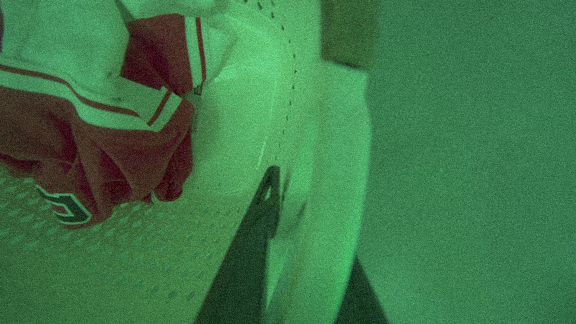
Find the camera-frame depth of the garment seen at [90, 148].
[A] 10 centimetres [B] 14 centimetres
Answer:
B
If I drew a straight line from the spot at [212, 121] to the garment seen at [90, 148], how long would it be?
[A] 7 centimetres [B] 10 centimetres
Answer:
B
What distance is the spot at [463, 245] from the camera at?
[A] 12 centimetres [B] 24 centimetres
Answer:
B
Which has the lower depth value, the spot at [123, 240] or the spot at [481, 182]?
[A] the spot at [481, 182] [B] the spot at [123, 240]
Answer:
B
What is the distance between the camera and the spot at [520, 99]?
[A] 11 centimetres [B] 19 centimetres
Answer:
B
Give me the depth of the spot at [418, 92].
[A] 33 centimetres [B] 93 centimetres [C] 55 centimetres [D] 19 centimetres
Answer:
D
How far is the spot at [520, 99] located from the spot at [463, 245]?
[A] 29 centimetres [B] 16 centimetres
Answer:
B
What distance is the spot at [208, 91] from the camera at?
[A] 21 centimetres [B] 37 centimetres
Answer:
A
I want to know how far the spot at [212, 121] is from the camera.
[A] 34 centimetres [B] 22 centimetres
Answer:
B
